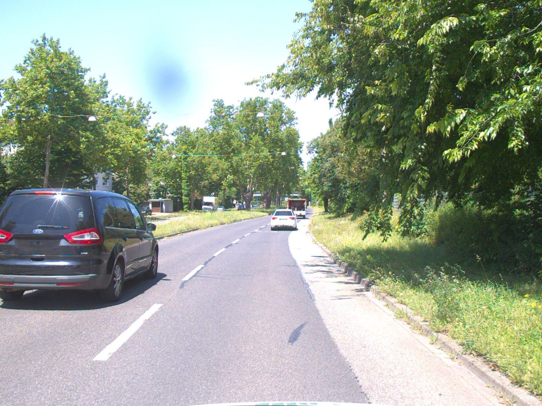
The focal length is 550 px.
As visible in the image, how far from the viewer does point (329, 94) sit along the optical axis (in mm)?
13955

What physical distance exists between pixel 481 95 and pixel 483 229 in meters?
5.50

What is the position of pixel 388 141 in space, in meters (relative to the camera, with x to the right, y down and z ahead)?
(2.18, -1.09, 10.12)

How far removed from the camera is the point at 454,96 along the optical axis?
28.2 feet

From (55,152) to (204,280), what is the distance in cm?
4258

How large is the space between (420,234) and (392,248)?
16.7 ft

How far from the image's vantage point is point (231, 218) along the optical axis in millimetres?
52050

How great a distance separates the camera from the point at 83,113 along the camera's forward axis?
4708 centimetres

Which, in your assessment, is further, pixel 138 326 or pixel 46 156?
pixel 46 156

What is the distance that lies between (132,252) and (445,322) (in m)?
5.37

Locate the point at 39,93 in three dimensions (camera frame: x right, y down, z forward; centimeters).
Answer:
(-1711, -771, 4034)

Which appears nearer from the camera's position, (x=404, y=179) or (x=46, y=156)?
(x=404, y=179)

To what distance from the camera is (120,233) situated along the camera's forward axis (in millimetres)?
8778

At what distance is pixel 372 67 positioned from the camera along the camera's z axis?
8500mm

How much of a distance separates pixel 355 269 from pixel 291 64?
15.9 feet

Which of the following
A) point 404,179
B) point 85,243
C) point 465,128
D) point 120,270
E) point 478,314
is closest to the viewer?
point 478,314

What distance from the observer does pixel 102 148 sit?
2024 inches

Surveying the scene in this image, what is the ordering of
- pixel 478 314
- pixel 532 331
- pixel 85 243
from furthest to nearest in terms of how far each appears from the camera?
pixel 85 243 → pixel 478 314 → pixel 532 331

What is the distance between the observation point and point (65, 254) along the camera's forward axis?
7175 mm

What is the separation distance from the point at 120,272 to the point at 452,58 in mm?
6078

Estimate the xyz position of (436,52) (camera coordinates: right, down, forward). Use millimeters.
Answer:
(2295, -2000, 7599)

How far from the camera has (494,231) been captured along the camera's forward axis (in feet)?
39.9

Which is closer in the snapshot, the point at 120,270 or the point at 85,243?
the point at 85,243
